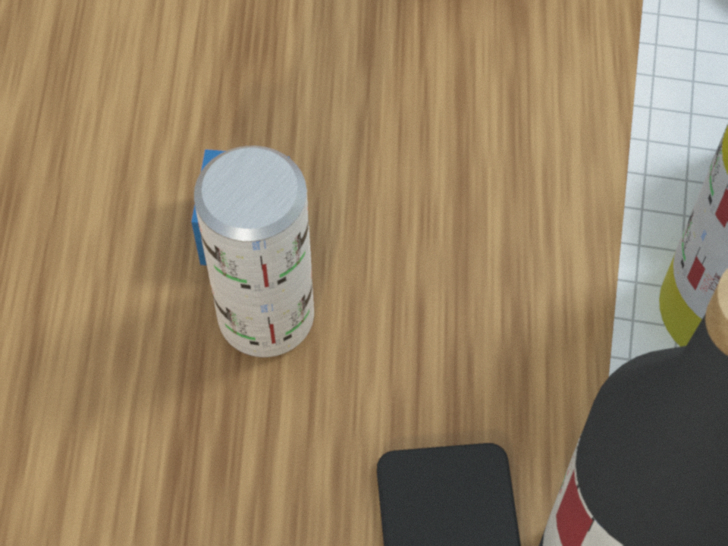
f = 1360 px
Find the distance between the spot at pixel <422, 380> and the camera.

approx. 0.740 metres

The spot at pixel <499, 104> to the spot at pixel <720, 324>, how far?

approx. 0.420 metres

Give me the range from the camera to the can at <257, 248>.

approx. 0.637 metres

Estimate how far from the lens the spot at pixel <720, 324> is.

approx. 0.426 metres

